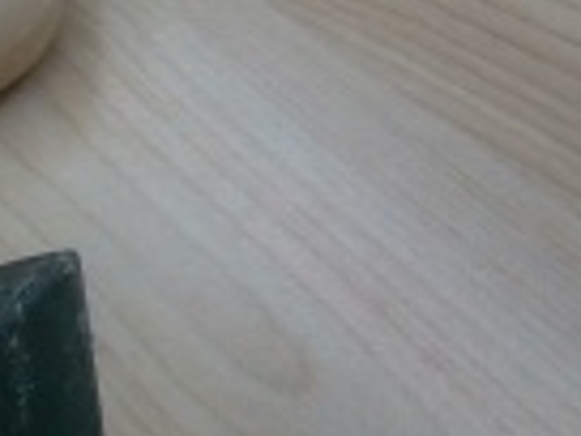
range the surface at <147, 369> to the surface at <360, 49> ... 6.4 centimeters
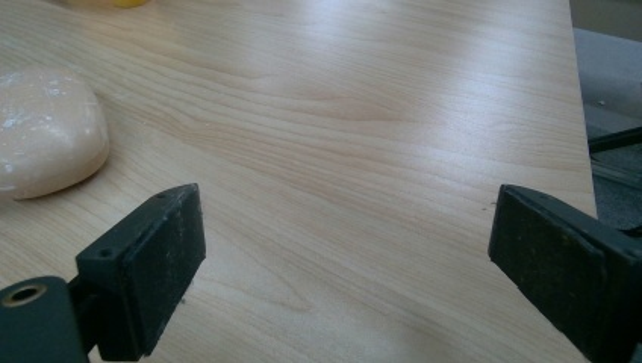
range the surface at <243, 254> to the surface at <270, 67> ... 15.2 centimeters
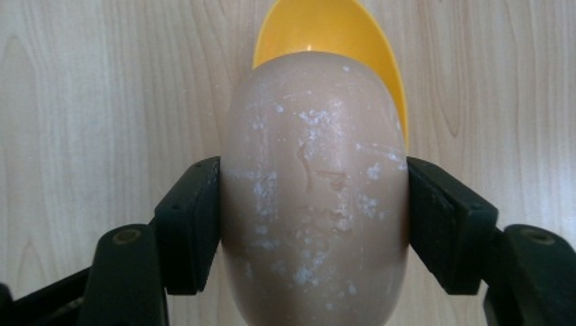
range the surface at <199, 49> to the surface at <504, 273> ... 19.3 centimeters
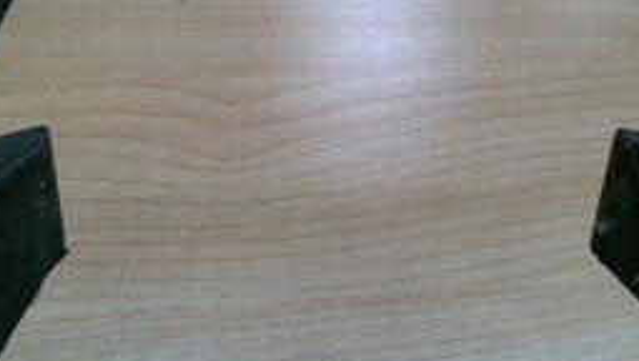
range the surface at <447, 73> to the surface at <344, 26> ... 5.1 centimeters
